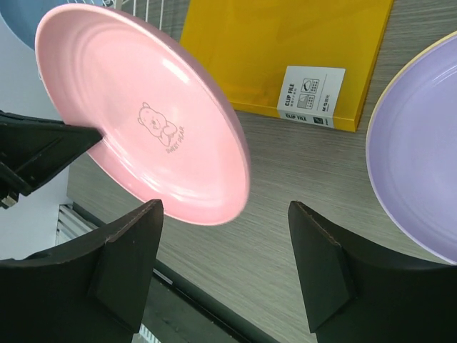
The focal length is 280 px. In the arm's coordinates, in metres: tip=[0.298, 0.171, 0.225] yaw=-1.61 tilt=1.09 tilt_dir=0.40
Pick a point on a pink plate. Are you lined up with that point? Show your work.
Pink plate: at (118, 78)
Going straight down, the gripper lands at: (344, 196)
Error right in the image: about -0.106 m
Error up in the image: about 0.094 m
Image right, in the arm's axes = (cos(yaw), sin(yaw)) = (cos(-1.61), sin(-1.61)) = (-0.039, -0.999)
Image up, in the arm's axes = (-sin(yaw), cos(yaw)) = (0.999, -0.039)
Move = error right * image right + error up * image up = -0.106 * (-0.039, -0.999) + 0.094 * (0.999, -0.039) = (0.098, 0.102) m
New position = tip + move = (0.298, 0.171) + (0.098, 0.102) = (0.396, 0.273) m
Length of the move = sqrt(0.098^2 + 0.102^2) = 0.141 m
Lined up (within 0.02 m)? 0.141 >= 0.02, so no
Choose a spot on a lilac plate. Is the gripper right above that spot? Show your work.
Lilac plate: at (411, 137)
Going straight down, the gripper lands at: (344, 196)
Error right in the image: about 0.067 m
Error up in the image: about 0.058 m
Image right, in the arm's axes = (cos(yaw), sin(yaw)) = (cos(-1.61), sin(-1.61)) = (-0.039, -0.999)
Image up, in the arm's axes = (-sin(yaw), cos(yaw)) = (0.999, -0.039)
Move = error right * image right + error up * image up = 0.067 * (-0.039, -0.999) + 0.058 * (0.999, -0.039) = (0.055, -0.069) m
New position = tip + move = (0.298, 0.171) + (0.055, -0.069) = (0.353, 0.102) m
Length of the move = sqrt(0.055^2 + (-0.069)^2) = 0.088 m
Lined up (within 0.02 m)? 0.088 >= 0.02, so no
